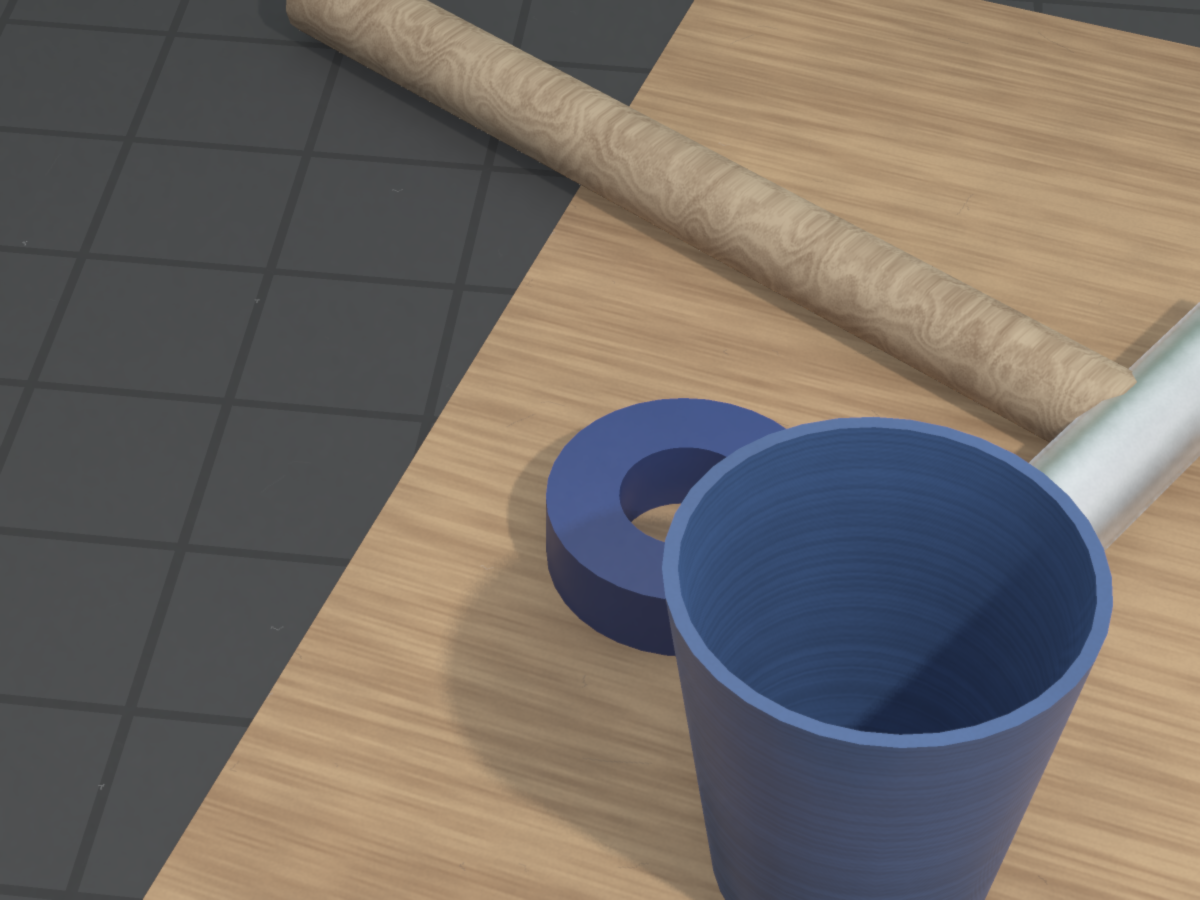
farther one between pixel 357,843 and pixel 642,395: Pixel 642,395
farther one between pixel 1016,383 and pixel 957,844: Pixel 1016,383
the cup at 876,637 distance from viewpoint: 0.551 m
